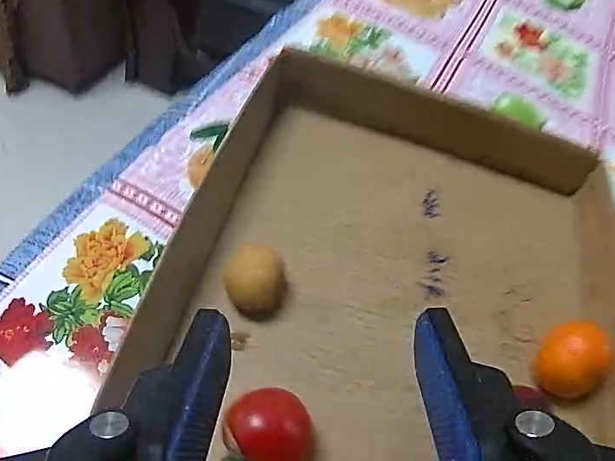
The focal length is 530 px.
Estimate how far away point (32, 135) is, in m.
1.313
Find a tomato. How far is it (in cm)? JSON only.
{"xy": [268, 431], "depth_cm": 16.5}
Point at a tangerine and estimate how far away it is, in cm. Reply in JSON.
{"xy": [574, 360], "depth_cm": 20.8}
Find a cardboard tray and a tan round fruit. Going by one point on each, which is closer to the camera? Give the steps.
Cardboard tray: at (397, 201), depth: about 28.2 cm
Tan round fruit: at (253, 279), depth: about 21.4 cm
Compare the depths: 21.4 < 28.2
Closer: tan round fruit
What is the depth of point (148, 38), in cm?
135.9
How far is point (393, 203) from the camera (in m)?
0.280
